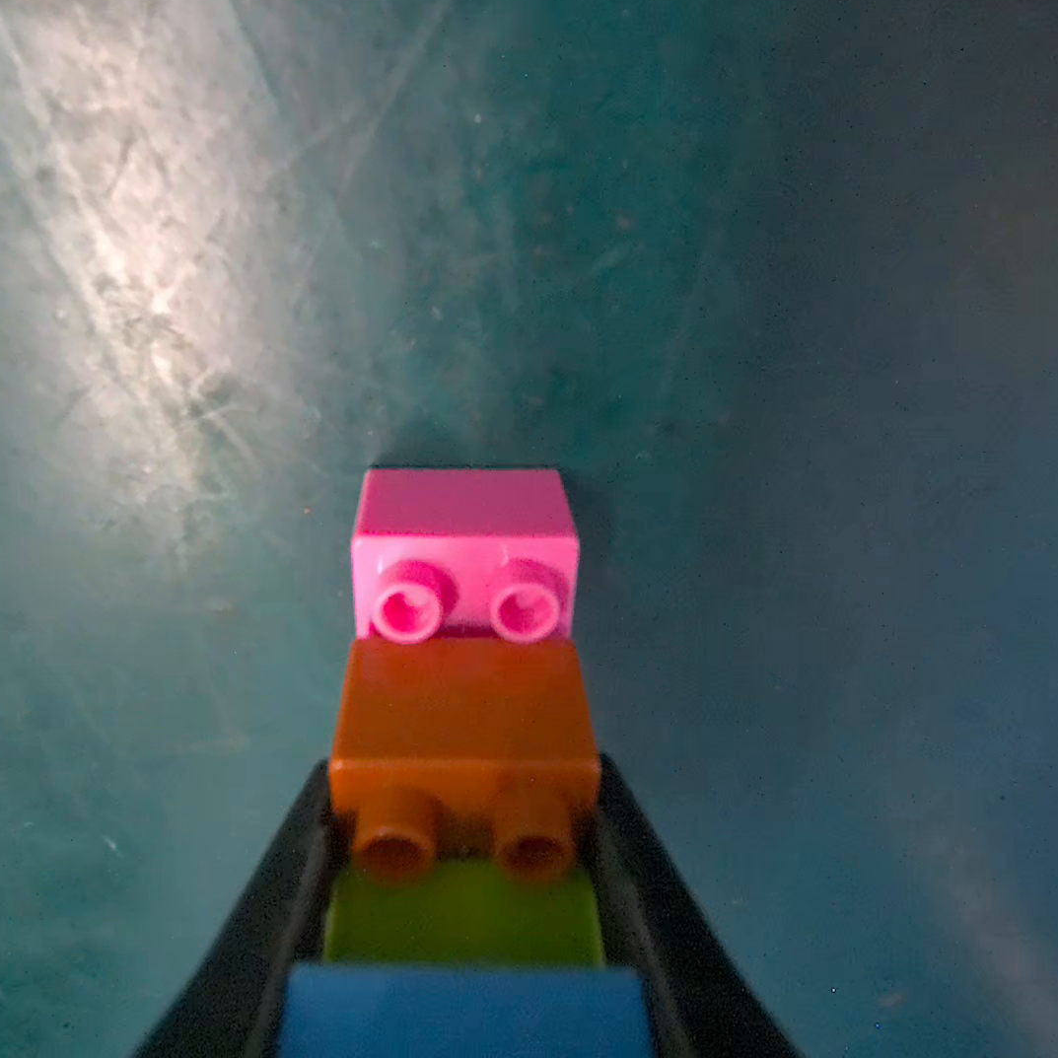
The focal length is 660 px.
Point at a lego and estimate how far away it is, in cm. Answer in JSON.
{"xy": [465, 546], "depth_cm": 8.9}
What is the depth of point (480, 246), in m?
0.093
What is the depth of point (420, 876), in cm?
7.5
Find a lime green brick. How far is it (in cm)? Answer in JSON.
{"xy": [465, 916], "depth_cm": 7.3}
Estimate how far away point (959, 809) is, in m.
0.142
